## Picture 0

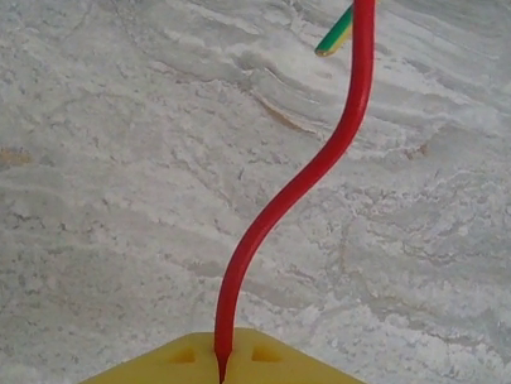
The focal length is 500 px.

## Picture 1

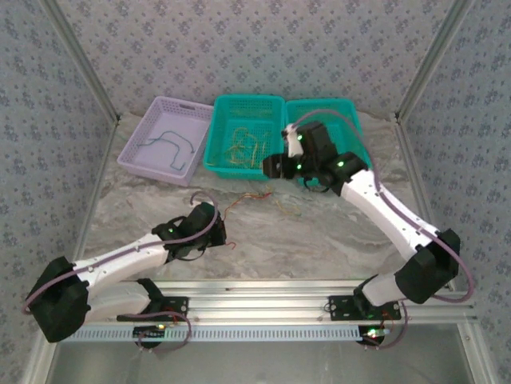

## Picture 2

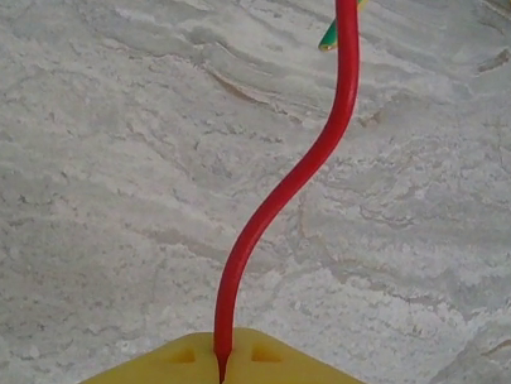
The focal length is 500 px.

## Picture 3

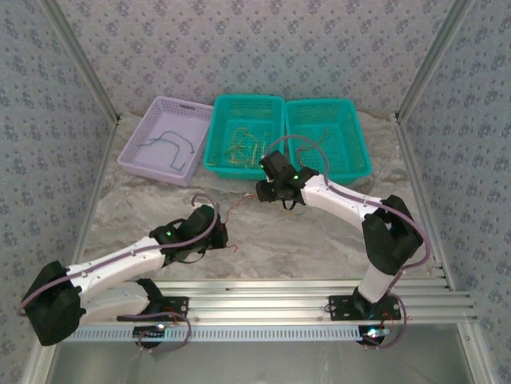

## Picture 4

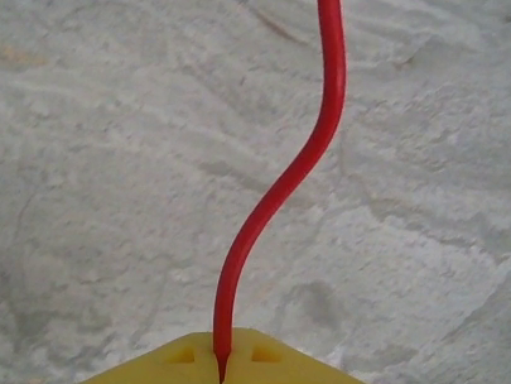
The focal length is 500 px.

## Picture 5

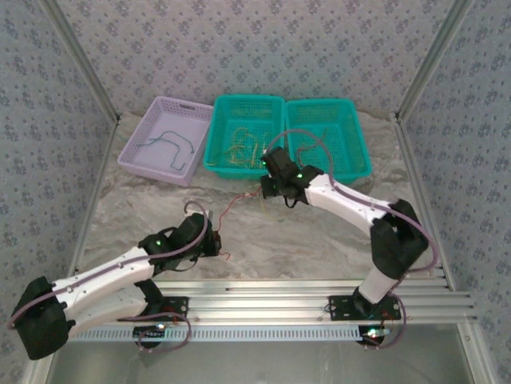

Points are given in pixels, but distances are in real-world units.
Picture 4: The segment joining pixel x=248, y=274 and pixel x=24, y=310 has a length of 72 millimetres.
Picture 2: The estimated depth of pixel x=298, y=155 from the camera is 187 millimetres.
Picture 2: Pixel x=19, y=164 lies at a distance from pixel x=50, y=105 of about 20 millimetres.
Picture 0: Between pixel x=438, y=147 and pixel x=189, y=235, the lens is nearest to pixel x=189, y=235.
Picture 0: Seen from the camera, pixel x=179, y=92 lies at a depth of 153 millimetres.
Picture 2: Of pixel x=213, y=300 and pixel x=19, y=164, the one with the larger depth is pixel x=213, y=300.
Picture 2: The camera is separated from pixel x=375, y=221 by 203 millimetres.
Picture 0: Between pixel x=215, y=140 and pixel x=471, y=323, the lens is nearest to pixel x=215, y=140.
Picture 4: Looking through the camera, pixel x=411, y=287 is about 207 millimetres away.
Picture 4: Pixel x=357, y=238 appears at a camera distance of 194 millimetres.
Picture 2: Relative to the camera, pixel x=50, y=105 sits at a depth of 145 millimetres.
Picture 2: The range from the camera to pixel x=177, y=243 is 164 millimetres.
